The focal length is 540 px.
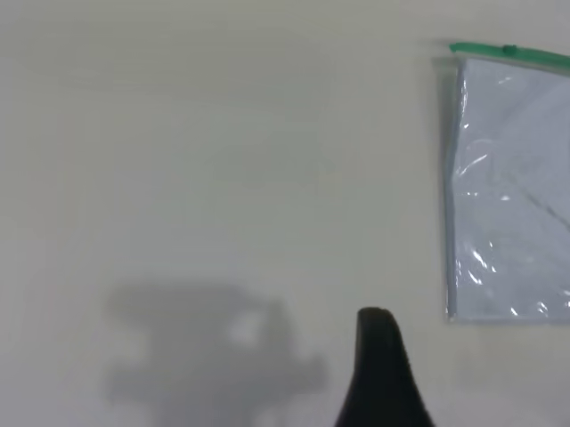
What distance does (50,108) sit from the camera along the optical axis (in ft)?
1.46

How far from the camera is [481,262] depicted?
460mm

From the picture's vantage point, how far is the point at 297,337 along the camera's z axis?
432mm

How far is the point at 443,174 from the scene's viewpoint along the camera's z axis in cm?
47.2

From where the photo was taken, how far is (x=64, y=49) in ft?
1.49

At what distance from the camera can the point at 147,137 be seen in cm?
44.9

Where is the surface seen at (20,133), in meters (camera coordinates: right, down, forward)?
(-0.215, -0.069, 0.438)

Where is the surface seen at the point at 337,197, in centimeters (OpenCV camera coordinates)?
(3.9, -1.9, 45.8)

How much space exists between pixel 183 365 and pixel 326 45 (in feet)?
0.97

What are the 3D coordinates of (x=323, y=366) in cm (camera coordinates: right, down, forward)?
(2.6, 11.5, 43.0)

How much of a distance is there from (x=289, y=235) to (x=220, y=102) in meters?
0.13

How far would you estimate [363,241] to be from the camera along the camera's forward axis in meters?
0.45

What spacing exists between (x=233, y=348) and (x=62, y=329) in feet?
0.42

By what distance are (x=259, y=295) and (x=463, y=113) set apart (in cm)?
23.2

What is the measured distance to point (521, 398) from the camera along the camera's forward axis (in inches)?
17.42

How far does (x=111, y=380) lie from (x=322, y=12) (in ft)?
1.16

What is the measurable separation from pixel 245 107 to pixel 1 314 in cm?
24.9

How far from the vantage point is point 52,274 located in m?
0.42

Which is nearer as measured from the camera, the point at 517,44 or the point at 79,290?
the point at 79,290
